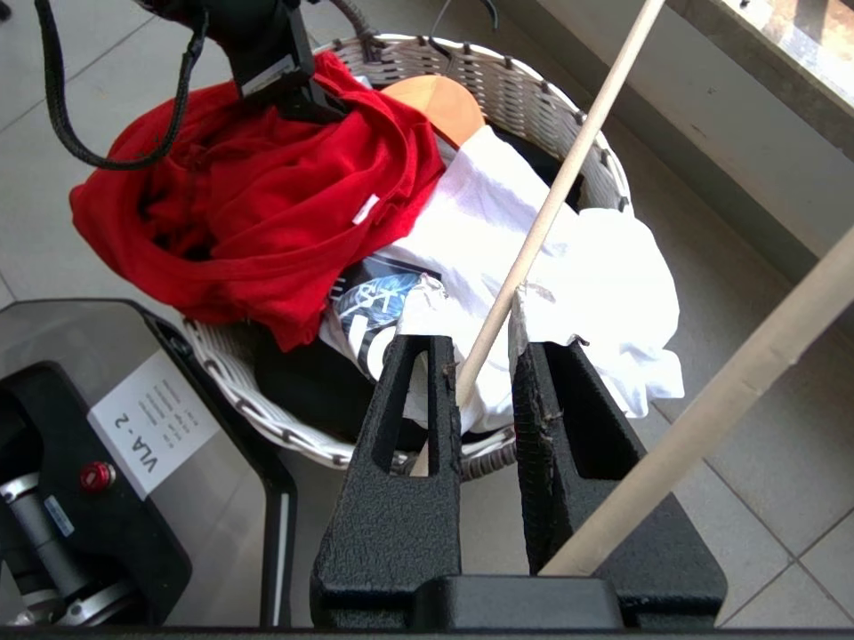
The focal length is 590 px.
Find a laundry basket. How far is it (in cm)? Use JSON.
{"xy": [525, 105], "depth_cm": 48.2}
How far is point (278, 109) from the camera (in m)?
0.37
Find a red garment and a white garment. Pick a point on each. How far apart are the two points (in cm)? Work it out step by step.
Red garment: at (221, 228), depth ≈ 39.0 cm
White garment: at (600, 269), depth ≈ 37.3 cm
Gap across the image ≈ 25.1 cm
Depth gap = 39.0 − 37.3 = 1.7 cm
Total distance = √(gap across the image² + depth gap²) = √(25.1² + 1.7²) = 25.2 cm
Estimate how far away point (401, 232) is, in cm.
41.7
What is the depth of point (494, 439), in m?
0.35
